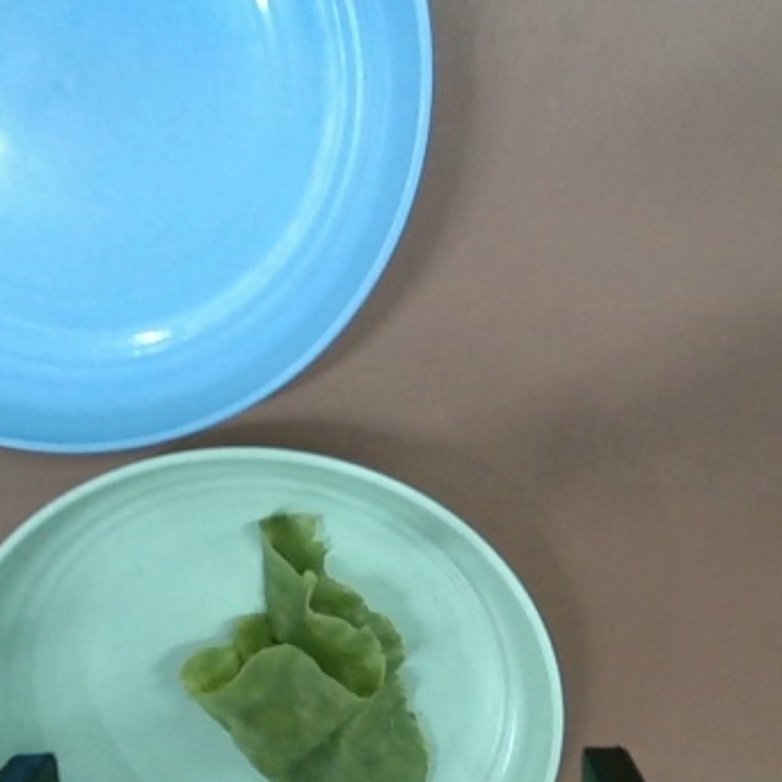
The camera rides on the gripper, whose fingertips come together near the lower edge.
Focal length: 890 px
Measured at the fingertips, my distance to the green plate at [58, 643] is 154mm.
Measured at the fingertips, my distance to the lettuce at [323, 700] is 100mm.
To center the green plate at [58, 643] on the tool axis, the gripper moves 93mm to the left and 20mm down.
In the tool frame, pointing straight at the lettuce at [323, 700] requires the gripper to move down.
